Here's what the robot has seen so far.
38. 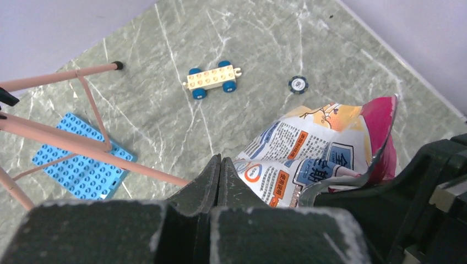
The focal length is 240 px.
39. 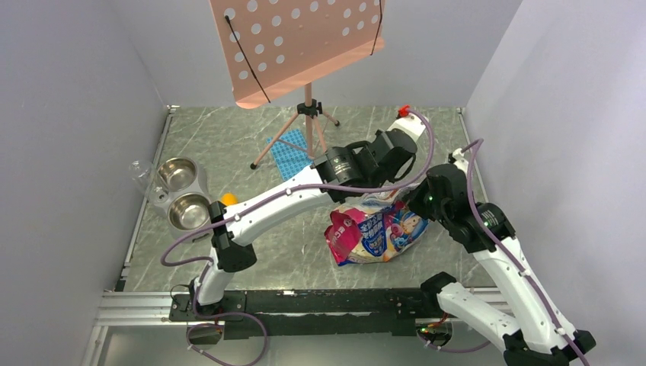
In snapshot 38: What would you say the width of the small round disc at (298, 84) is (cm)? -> 3.9 cm
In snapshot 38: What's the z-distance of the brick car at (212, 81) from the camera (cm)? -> 47.8 cm
